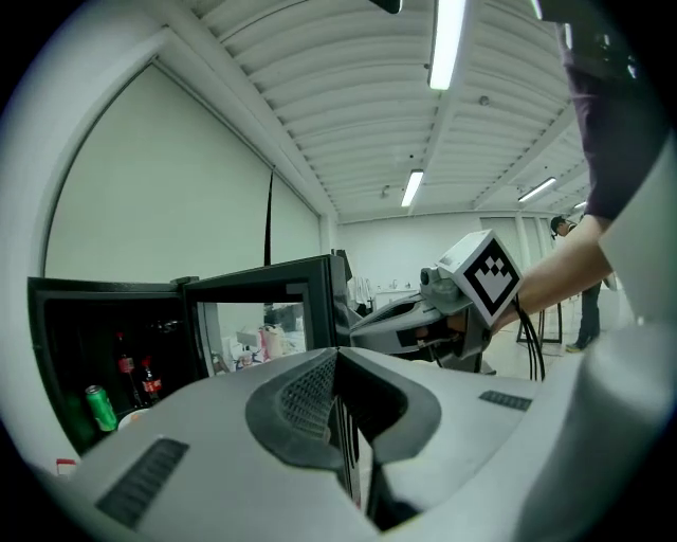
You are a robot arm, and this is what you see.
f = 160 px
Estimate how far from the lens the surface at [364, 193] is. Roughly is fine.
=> 3.4 m
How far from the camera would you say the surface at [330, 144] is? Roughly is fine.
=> 1.9 m
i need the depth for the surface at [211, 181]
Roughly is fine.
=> 1.0 m
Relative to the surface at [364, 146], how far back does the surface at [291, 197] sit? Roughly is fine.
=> 0.4 m
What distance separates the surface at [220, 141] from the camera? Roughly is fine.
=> 1.0 m
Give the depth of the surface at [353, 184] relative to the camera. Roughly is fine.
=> 3.0 m
